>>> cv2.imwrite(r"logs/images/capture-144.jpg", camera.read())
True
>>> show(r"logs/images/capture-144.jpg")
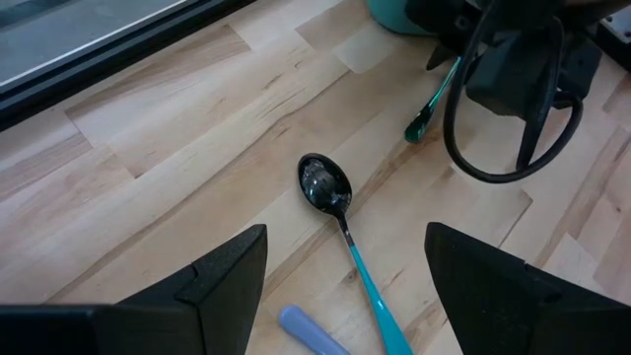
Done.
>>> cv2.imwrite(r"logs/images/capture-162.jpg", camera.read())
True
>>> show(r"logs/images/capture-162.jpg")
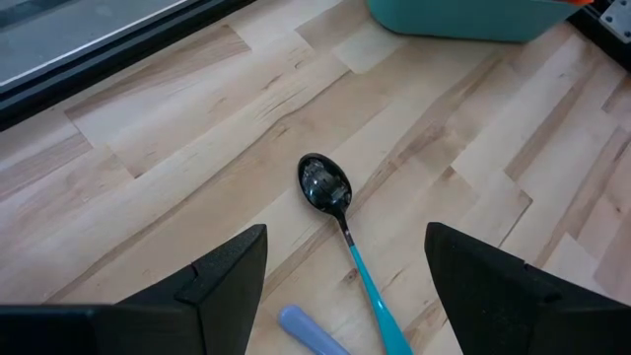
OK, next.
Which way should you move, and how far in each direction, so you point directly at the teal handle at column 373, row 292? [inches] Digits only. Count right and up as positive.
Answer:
1.4, -4.7
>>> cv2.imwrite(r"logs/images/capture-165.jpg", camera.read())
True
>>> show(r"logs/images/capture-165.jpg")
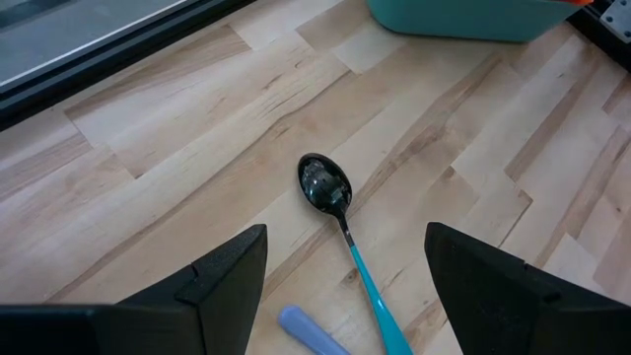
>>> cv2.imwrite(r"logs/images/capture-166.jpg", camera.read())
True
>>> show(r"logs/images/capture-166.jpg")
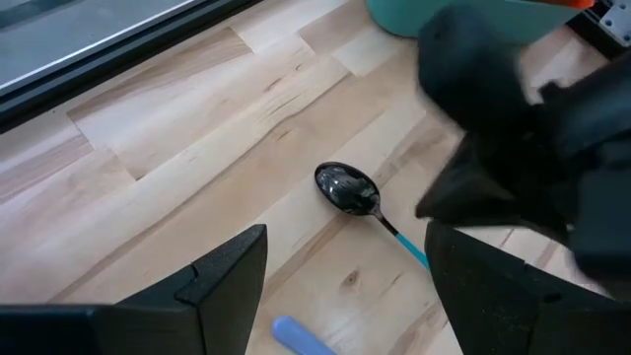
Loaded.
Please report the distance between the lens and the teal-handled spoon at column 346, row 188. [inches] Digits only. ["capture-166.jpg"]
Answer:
10.9
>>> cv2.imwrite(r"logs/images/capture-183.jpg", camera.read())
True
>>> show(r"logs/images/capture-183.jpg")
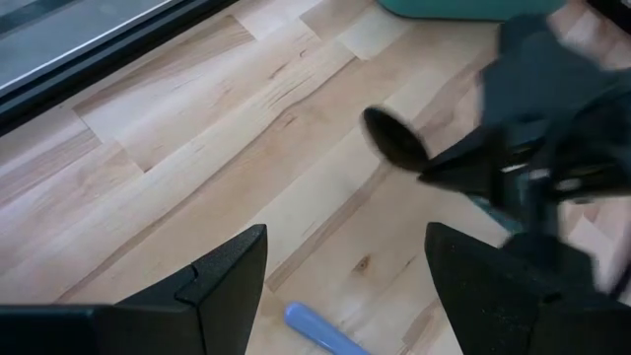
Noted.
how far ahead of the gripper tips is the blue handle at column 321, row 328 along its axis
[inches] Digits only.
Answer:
3.6
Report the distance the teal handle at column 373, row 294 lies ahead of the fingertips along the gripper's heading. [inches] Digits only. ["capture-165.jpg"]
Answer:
4.6
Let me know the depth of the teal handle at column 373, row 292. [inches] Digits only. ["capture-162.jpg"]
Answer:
10.3
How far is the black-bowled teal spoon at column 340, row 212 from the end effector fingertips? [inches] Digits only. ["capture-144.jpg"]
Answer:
6.4
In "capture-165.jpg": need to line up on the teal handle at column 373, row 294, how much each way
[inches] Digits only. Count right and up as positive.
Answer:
1.4, -4.8
